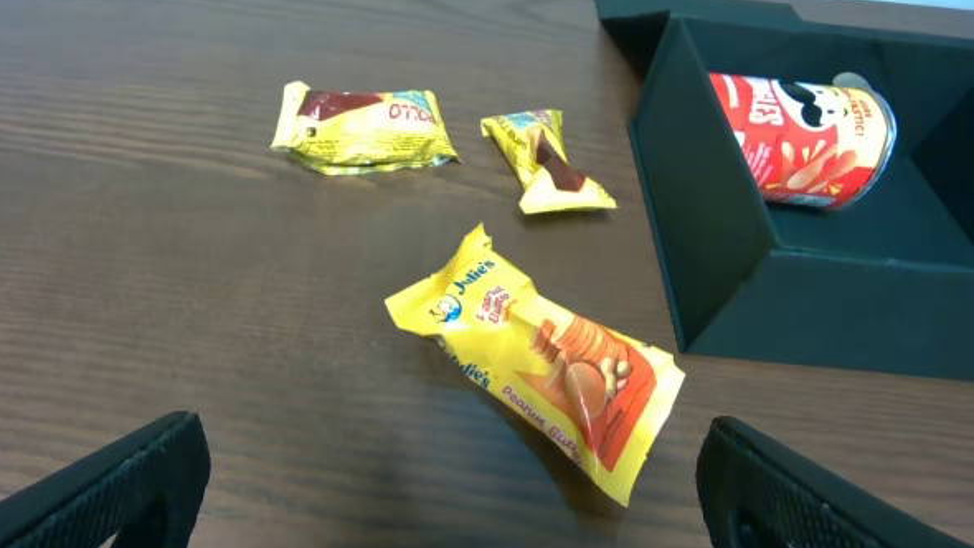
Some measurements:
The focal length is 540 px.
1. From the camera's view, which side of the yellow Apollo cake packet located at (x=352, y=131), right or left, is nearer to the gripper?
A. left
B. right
B
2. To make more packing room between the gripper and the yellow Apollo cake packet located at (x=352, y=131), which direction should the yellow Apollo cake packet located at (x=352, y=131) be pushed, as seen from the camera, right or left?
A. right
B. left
B
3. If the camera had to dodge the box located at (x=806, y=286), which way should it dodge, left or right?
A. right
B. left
B
